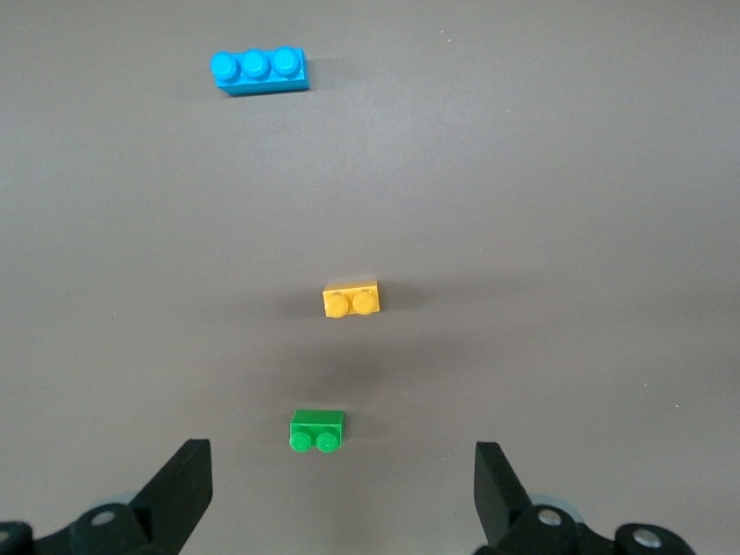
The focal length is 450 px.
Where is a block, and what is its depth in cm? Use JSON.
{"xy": [349, 301], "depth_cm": 51.9}
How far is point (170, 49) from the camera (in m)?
0.49
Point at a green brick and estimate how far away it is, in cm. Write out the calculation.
Position in the image: (315, 431)
Opposite edges: (289, 431), (343, 431)
Span in pixels = 343 - 289 = 54 px
True span ≈ 6.7 cm
Depth = focal length · true span / span in pixels = 450 · 6.7 / 54 = 55.8 cm
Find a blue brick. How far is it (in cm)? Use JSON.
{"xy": [260, 69], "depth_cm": 45.2}
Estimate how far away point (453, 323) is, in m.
0.56
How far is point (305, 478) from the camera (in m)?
0.60
